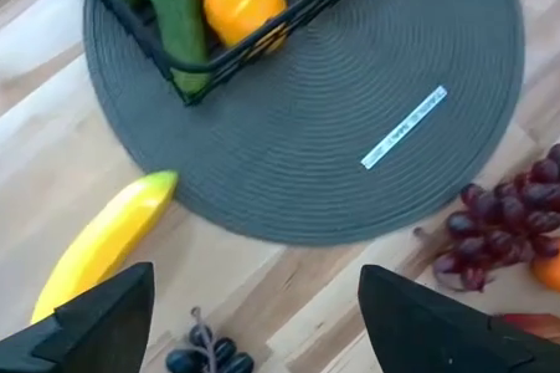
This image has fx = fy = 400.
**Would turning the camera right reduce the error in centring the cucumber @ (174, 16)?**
No.

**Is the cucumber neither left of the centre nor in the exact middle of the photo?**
No.

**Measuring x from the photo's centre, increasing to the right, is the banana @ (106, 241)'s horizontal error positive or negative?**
Negative.

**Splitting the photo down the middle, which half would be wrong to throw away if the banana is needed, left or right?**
Left.

